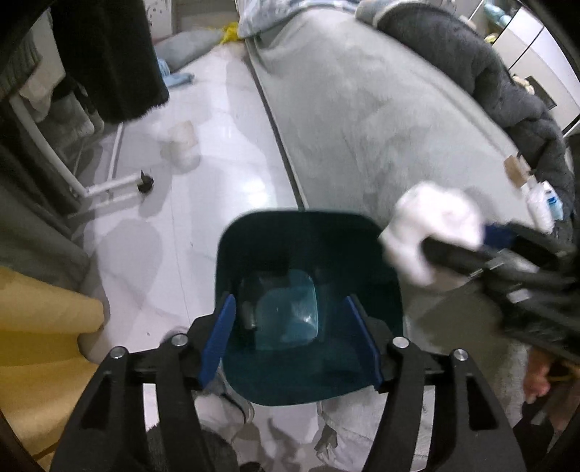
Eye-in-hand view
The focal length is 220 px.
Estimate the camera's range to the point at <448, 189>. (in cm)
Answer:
18.1 centimetres
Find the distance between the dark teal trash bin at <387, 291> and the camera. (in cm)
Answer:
27.8 centimetres
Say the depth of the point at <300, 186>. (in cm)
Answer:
49.3 centimetres
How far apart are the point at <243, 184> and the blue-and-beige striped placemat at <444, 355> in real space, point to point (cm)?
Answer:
No blue-and-beige striped placemat in view
